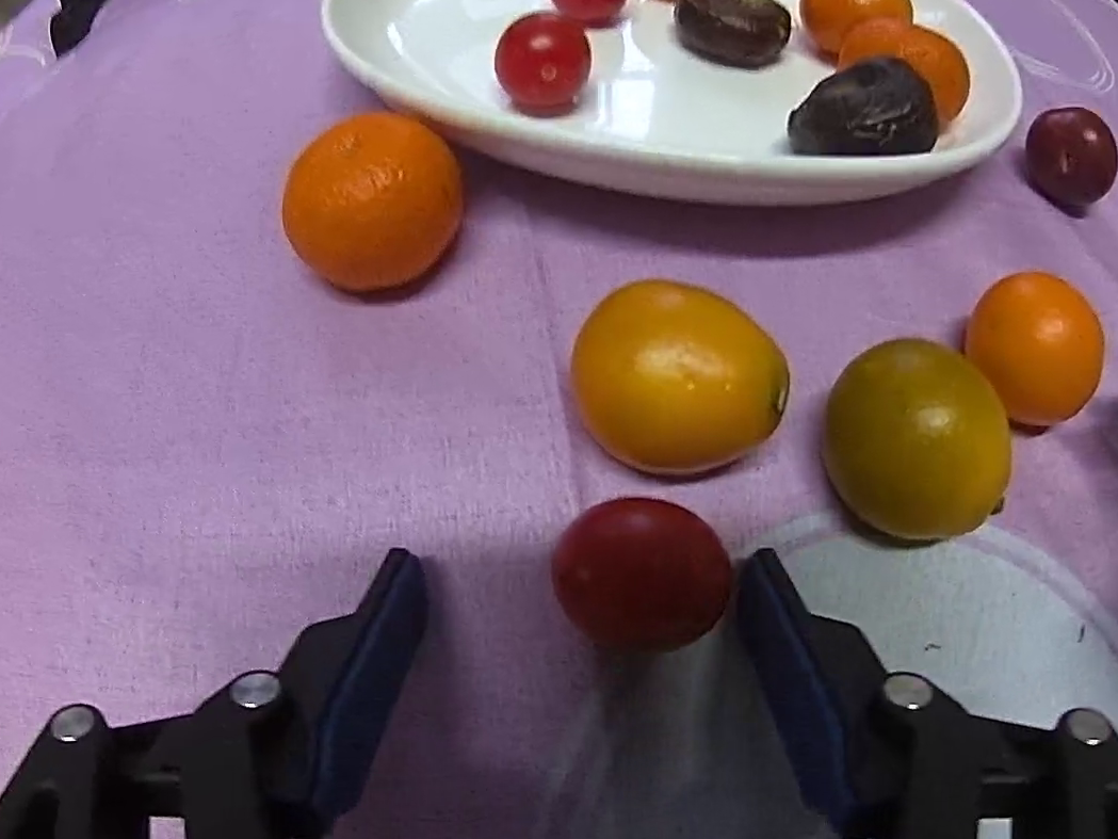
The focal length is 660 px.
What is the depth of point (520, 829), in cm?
9.9
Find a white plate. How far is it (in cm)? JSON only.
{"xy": [420, 10], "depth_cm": 21.9}
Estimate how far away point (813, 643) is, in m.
0.09
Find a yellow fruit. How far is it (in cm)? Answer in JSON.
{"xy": [681, 385], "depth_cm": 11.3}
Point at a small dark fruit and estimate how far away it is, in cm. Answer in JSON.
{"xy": [876, 106], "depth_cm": 14.3}
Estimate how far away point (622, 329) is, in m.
0.12
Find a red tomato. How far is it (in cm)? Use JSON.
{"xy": [639, 567], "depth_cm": 10.2}
